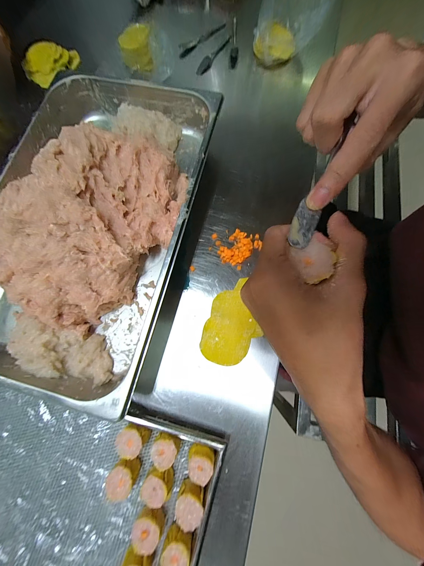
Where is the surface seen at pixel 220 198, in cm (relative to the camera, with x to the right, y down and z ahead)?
(1.6, -15.9, 38.8)

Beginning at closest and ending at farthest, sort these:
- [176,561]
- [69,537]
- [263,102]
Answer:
1. [176,561]
2. [69,537]
3. [263,102]

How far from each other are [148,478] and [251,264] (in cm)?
33.3

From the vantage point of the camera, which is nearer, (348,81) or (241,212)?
(348,81)

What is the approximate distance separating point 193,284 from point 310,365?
9.38 inches

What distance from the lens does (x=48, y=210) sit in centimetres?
27.3

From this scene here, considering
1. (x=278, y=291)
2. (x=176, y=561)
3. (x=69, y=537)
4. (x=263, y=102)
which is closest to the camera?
(x=278, y=291)

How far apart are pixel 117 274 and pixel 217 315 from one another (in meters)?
0.165

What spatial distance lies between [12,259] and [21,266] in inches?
0.57

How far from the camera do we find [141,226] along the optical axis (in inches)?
12.74

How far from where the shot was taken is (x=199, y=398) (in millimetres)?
317

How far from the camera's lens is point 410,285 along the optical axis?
0.272 metres

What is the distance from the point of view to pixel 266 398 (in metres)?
0.308

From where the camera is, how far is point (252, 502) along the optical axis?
27.6 cm

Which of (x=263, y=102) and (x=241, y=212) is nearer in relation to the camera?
(x=241, y=212)

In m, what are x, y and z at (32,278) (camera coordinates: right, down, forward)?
(-0.246, -0.006, 0.281)

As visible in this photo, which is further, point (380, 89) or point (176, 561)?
point (176, 561)

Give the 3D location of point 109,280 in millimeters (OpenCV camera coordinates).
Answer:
(-151, -4, 302)

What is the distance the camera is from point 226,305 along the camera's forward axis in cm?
33.6

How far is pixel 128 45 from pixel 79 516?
2.805 feet

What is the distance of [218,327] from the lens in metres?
0.324

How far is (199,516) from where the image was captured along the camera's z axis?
251 millimetres

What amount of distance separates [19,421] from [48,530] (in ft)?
0.483
